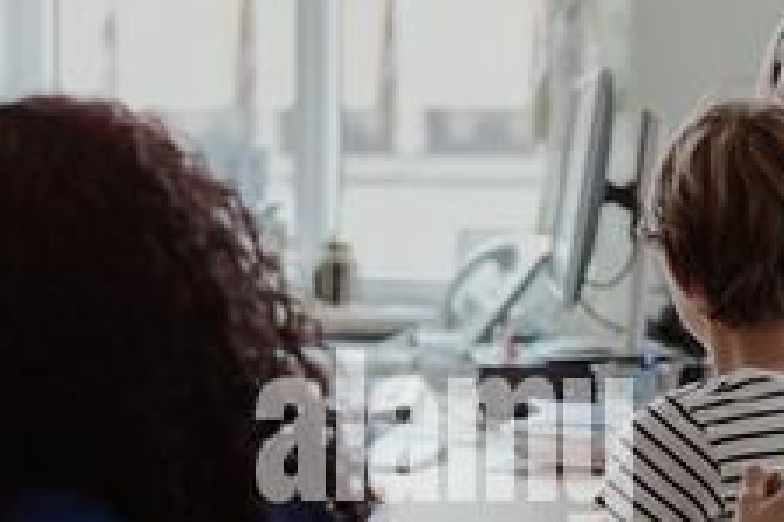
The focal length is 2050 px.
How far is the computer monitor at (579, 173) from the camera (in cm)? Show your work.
Opposite edges: (601, 68), (567, 304)
Physical size ≈ 32.3 cm
Size in the image = sqrt((601 - 567)^2 + (304 - 68)^2) = 238 px
Distance from the camera = focal length * physical size / size in the image = 2050 * 32.3 / 238 = 278.2 cm
